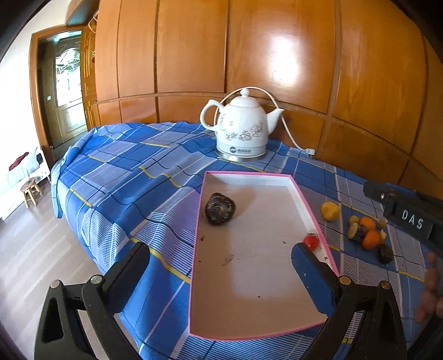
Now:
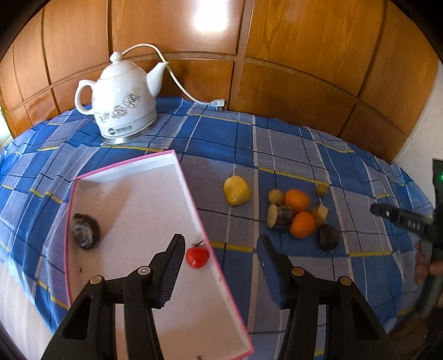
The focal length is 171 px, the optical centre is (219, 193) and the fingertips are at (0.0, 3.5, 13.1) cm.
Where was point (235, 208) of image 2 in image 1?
[328, 223]
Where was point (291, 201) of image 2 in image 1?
[364, 223]
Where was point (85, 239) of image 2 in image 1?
[220, 214]
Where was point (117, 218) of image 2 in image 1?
[243, 210]
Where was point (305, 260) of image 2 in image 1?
[371, 265]
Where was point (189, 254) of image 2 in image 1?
[306, 239]
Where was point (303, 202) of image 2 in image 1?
[371, 225]
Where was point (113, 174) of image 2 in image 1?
[239, 179]
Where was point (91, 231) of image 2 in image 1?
[229, 210]
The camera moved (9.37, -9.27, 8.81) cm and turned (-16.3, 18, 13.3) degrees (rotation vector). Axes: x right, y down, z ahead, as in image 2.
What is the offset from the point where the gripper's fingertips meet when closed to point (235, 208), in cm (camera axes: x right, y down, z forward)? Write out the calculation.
Match in image 1: (328, 223)
Lens distortion: significant, but it mostly cancels in the depth
Without the rotation = (328, 223) rotated by (16.3, -18, -13.3) degrees = (262, 156)
Parallax in y = 156 - 208 = -52 px
Pixels from centre = 156 - 193 = -37 px
Depth = (focal length · move down - pixels from centre · move ahead) / parallax = (171 · (-9.27) - (-37) · 8.81) / (-52) = (-1585.17 - (-325.97)) / (-52) = -1259.2 / (-52) = 24.2 cm
Right of the camera ≈ 2.1 cm
Down from the camera ≈ 2.2 cm
Offset = (right, down, depth) - fingertips = (2.1, 2.2, 24.2) - (0.0, 3.5, 13.1) = (2.1, -1.3, 11.1) cm
Between the fingers? no
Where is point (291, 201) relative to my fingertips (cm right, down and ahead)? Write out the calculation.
Match in image 1: (364, 223)
Lens distortion: significant, but it mostly cancels in the depth
Without the rotation = (364, 223) rotated by (16.3, -18, -13.3) degrees = (288, 150)
Parallax in y = 150 - 201 = -51 px
Pixels from centre = 150 - 193 = -43 px
Depth = (focal length · move down - pixels from centre · move ahead) / parallax = (171 · (-9.27) - (-43) · 8.81) / (-51) = (-1585.17 - (-378.83)) / (-51) = -1206.34 / (-51) = 23.7 cm
Right of the camera ≈ 10.6 cm
Down from the camera ≈ 1.2 cm
Offset = (right, down, depth) - fingertips = (10.6, 1.2, 23.7) - (0.0, 3.5, 13.1) = (10.6, -2.3, 10.6) cm
Between the fingers? no
